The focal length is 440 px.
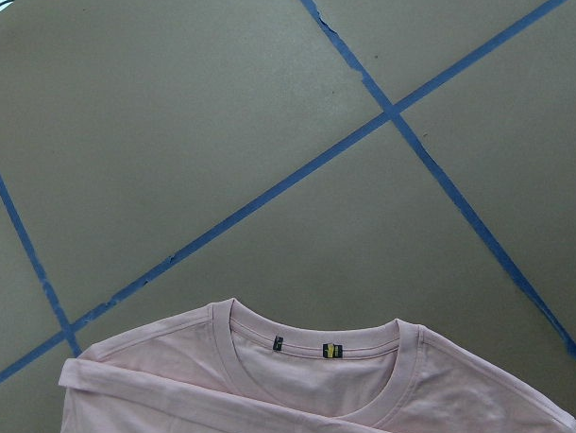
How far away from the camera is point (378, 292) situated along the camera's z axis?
1.291 feet

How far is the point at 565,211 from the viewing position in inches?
14.78

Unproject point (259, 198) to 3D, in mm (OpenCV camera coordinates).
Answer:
(-29, -18, 433)

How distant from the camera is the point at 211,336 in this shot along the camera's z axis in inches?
16.33

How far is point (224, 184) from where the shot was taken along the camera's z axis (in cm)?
44.2

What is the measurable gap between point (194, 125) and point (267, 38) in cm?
12.1

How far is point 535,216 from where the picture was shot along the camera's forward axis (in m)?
0.38

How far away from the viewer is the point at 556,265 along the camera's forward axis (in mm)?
369

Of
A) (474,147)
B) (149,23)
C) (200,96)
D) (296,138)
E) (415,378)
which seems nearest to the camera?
(415,378)

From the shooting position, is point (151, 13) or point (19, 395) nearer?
point (19, 395)

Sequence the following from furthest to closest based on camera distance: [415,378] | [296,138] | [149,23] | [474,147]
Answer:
[149,23], [296,138], [474,147], [415,378]

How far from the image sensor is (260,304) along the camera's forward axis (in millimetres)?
413

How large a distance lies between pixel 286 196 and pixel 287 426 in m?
0.21

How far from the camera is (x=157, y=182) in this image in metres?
0.46

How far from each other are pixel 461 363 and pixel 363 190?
17.3 cm

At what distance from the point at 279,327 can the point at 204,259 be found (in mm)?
100

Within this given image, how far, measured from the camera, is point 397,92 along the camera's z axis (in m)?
0.42

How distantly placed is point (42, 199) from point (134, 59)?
0.19 m

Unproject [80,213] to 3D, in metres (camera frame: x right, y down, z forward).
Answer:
(-0.222, -0.004, 0.469)

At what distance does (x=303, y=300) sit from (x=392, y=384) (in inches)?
4.13

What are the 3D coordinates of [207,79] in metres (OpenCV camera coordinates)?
(-0.087, -0.147, 0.469)

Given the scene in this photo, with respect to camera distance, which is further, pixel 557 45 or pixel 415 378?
pixel 557 45

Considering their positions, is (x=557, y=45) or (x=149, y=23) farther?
(x=149, y=23)
